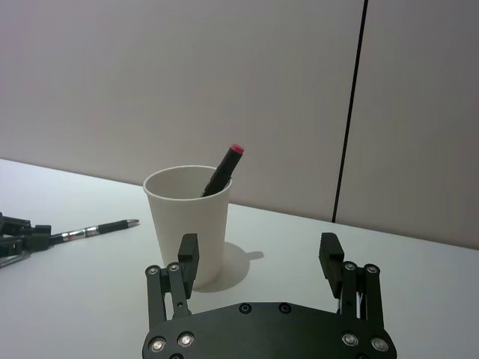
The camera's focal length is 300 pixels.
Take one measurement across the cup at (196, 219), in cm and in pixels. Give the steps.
Real size: about 12.8 cm
Opposite edges: (182, 166), (213, 279)
Apparent size = sqrt((213 - 182)^2 + (279 - 166)^2) = 117 px
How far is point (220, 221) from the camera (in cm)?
28.9
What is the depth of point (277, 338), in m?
0.11
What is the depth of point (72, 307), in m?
0.29
